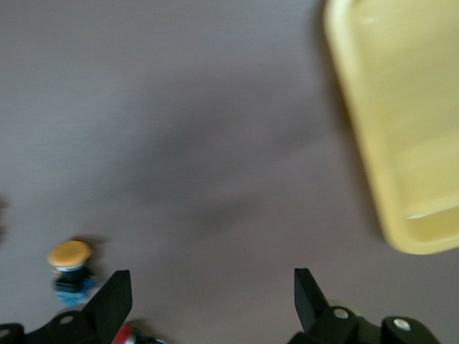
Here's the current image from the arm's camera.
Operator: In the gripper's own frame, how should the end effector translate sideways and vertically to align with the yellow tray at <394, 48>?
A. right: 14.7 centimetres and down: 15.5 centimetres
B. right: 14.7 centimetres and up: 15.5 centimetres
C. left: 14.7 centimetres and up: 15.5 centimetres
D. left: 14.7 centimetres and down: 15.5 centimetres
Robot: B
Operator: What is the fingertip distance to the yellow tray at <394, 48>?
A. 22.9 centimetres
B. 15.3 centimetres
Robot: A
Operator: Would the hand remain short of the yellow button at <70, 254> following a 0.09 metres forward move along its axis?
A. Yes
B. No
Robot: A
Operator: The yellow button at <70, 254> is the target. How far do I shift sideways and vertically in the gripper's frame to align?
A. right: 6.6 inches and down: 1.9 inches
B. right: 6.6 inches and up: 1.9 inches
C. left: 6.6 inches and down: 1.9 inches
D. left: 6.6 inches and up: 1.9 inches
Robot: C
